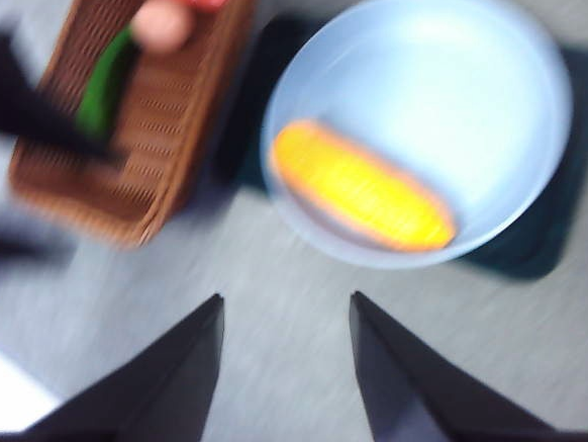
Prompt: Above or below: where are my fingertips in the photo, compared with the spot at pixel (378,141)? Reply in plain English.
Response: In the photo, the fingertips are below the spot at pixel (378,141).

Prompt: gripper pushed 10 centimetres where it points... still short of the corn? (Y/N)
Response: Y

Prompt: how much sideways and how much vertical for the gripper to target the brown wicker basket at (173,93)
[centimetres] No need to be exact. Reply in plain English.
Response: Centering the claw on the brown wicker basket means moving it 10 centimetres to the left and 1 centimetre up.

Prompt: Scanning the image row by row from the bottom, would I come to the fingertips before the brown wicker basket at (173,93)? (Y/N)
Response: Y.

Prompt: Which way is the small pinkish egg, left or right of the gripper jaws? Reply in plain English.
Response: With respect to the fingers, the small pinkish egg is located on the left.

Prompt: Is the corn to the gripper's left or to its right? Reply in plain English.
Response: Measured against the claw, the corn lies right.

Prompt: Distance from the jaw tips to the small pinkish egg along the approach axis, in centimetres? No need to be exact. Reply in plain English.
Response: The small pinkish egg lies ahead of the gripper tips, along the gripper axis, by 33 centimetres.

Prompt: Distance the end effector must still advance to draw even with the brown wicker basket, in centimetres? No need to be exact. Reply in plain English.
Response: The gripper's remaining advance to be level with the brown wicker basket is 33 centimetres.

